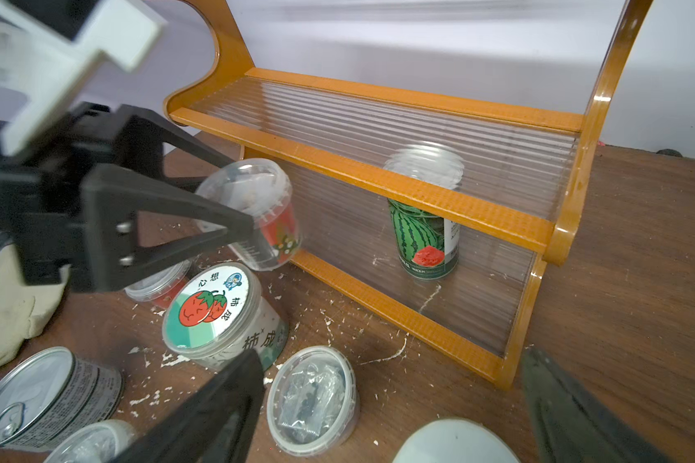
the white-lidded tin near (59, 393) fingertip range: 13.6 inches
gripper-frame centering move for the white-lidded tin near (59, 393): 11.6 inches left and 6.2 inches down
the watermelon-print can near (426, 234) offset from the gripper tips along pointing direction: 6.3 inches
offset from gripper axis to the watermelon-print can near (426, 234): 1.3 inches right and 1.9 inches down
